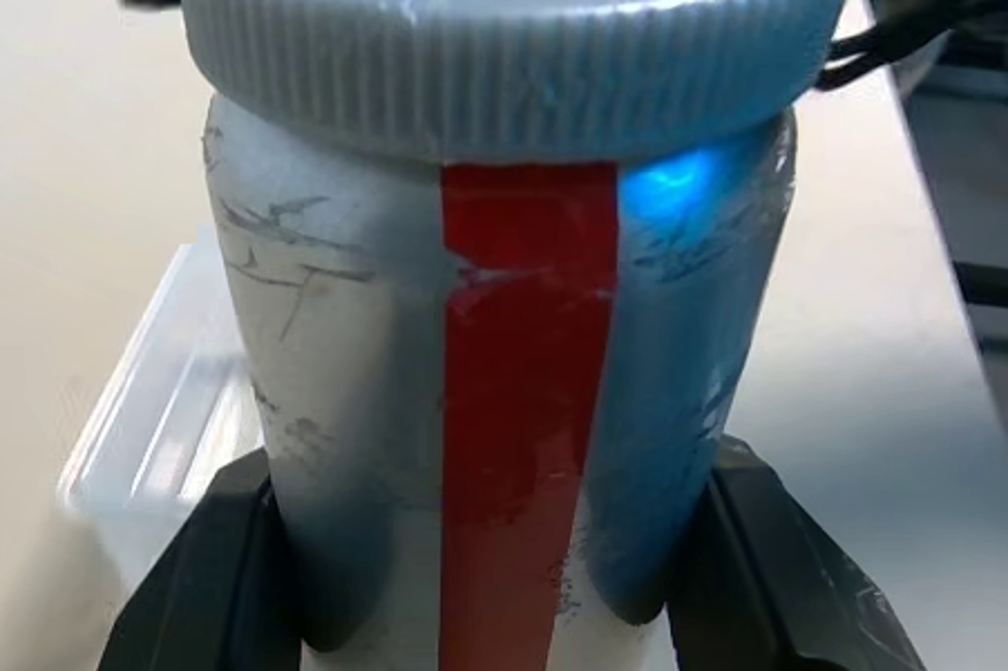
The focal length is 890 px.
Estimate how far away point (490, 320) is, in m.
0.066
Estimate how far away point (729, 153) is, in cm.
6.3
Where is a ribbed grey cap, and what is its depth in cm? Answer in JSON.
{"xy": [414, 21], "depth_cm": 5.3}
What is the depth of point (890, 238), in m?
0.336
